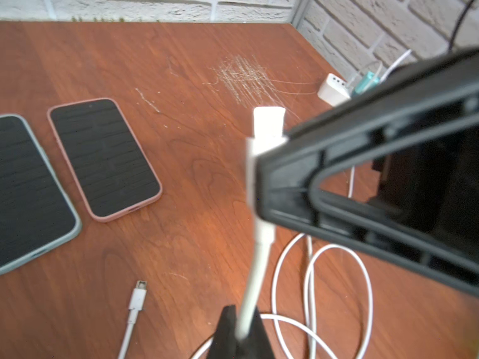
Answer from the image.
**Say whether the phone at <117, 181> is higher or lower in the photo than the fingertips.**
higher

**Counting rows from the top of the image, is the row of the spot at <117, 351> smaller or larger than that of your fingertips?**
larger

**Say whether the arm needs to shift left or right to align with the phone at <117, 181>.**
left

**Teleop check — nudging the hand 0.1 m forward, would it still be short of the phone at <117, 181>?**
yes

